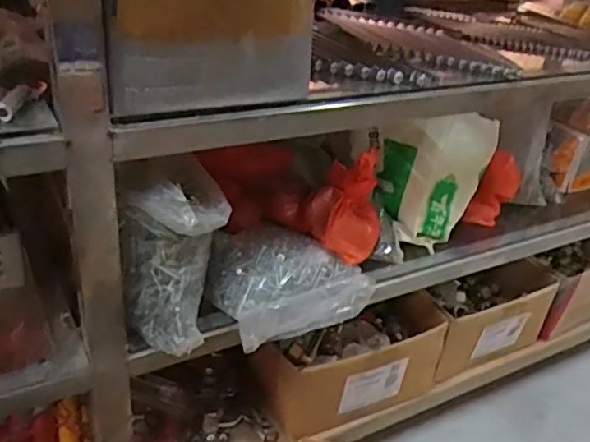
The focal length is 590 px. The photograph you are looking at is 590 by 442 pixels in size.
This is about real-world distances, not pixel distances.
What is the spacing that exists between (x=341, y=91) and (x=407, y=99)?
2.30 inches

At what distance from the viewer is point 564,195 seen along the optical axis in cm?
83.7

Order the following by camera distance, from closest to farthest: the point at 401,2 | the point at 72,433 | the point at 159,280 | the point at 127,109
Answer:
the point at 127,109 < the point at 159,280 < the point at 72,433 < the point at 401,2

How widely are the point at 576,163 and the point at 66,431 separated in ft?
2.396

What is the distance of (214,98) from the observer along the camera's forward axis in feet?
1.397

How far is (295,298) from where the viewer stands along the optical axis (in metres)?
0.569

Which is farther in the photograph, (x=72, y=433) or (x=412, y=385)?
(x=412, y=385)

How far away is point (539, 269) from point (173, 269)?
623 mm

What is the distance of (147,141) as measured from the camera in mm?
411

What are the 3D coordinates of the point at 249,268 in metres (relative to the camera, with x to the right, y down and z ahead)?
(-0.043, 0.044, 0.557)

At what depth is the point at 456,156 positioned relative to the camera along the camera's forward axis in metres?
0.666

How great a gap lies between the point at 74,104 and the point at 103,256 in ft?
0.414

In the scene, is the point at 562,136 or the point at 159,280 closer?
the point at 159,280

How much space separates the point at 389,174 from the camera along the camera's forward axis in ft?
2.238

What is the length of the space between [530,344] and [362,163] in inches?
18.72

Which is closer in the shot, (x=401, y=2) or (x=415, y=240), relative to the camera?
(x=415, y=240)

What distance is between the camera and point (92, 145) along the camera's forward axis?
1.274 feet

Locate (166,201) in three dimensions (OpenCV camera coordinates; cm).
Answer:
(-9.6, -1.4, 44.5)

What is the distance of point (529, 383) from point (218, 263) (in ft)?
2.196

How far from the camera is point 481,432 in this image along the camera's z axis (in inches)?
34.84

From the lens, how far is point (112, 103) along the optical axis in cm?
38.5

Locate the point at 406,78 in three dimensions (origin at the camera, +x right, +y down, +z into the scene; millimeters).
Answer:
(98, -125, 522)

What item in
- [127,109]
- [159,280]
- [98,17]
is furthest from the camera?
[159,280]
